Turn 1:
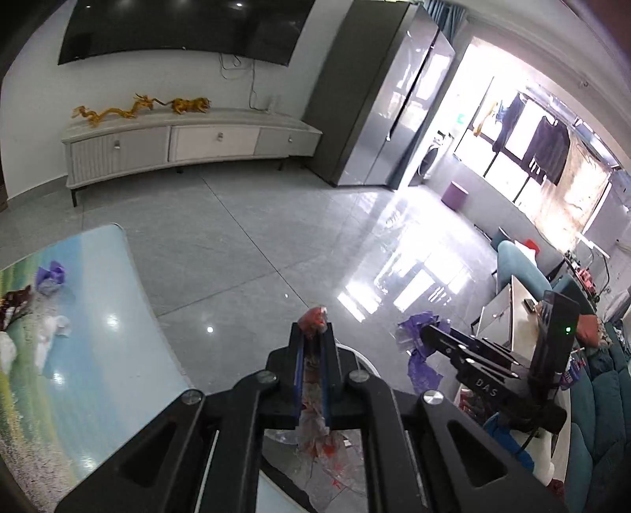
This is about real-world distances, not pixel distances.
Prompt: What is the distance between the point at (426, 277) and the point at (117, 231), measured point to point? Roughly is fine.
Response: 159 centimetres.

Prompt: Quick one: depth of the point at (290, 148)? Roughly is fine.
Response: 170 centimetres.

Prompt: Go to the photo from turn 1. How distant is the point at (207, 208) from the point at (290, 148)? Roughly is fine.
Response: 88 centimetres.

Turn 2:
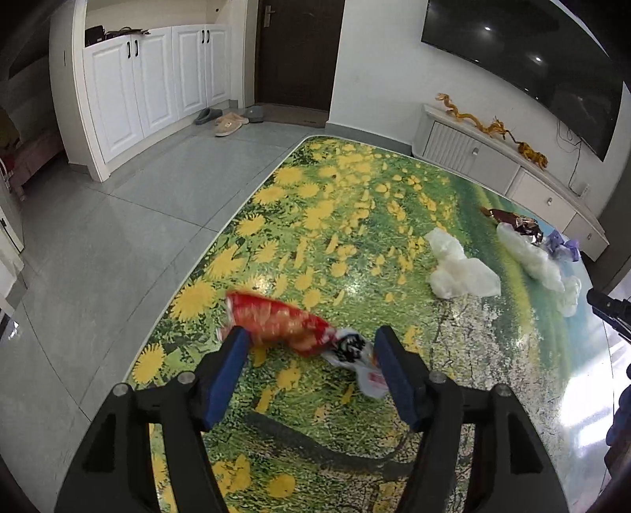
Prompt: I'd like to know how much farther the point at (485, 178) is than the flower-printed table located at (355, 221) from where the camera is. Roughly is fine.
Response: 86 centimetres.

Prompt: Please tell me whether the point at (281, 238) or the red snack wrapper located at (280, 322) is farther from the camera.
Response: The point at (281, 238).

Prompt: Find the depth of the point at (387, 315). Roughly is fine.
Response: 16 centimetres.

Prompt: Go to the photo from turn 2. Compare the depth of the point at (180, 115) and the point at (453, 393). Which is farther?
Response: The point at (180, 115).

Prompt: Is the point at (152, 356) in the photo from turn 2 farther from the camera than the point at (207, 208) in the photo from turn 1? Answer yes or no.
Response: No.

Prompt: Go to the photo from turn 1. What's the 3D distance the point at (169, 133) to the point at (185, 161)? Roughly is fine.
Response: 23 centimetres.

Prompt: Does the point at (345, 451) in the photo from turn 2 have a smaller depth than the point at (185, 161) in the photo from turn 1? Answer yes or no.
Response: Yes.

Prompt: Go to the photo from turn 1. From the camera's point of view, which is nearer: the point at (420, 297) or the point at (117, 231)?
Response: The point at (117, 231).

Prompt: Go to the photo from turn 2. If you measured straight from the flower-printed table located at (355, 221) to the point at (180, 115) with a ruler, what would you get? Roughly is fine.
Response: 203 centimetres.

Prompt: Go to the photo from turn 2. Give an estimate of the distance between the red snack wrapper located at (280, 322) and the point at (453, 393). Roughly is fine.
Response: 9 centimetres.

